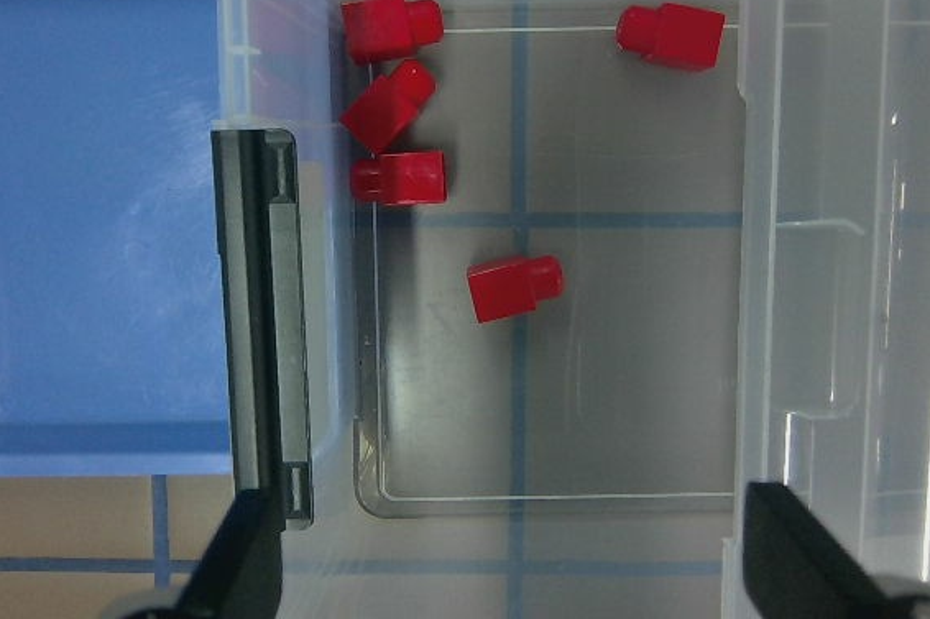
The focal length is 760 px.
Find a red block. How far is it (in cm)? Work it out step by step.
Location: (513, 286)
Opposite edges: (470, 296), (562, 276)
Size in pixels = √((562 - 470)² + (296 - 276)²) = 94 px
True size ≈ 5.7 cm
Distance = focal length × true size / size in pixels = 760 × 5.7 / 94 = 46.1 cm
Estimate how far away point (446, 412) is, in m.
0.498
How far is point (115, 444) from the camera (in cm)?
49.2
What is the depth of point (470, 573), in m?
0.510
